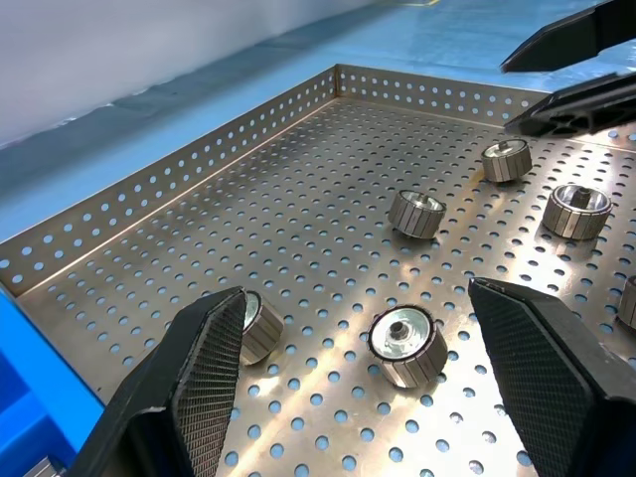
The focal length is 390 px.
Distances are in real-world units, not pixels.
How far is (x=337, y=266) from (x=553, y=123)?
6.23 inches

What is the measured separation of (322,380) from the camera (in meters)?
0.209

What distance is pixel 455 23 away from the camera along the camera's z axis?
2.514ft

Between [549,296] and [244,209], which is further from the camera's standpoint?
[244,209]

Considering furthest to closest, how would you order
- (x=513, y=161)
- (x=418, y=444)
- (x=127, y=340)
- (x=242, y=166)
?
(x=242, y=166), (x=513, y=161), (x=127, y=340), (x=418, y=444)

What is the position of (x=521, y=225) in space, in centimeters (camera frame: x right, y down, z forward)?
(15.0, -1.2, 28.6)

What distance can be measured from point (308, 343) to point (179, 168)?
21.9 centimetres

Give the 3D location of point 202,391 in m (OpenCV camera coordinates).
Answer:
(-0.021, 0.027, 0.071)

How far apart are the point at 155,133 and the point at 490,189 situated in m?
0.395

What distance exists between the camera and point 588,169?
1.080 ft

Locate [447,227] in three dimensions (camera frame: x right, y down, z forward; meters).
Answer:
(0.098, -0.011, 0.294)

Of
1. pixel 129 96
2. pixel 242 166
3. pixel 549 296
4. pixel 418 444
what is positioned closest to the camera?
pixel 549 296

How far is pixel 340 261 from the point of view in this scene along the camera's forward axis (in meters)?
0.278

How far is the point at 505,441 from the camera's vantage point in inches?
6.93

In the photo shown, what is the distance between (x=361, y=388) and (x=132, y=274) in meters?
0.187

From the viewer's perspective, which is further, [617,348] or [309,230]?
[309,230]

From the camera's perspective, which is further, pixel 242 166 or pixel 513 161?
pixel 242 166

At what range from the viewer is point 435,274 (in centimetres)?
26.1

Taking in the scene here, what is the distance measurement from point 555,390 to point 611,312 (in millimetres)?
200

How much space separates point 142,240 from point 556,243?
0.310 meters

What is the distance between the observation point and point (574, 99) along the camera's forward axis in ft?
0.686

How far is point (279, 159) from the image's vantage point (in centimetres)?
39.7

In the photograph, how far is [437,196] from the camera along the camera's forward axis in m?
0.324
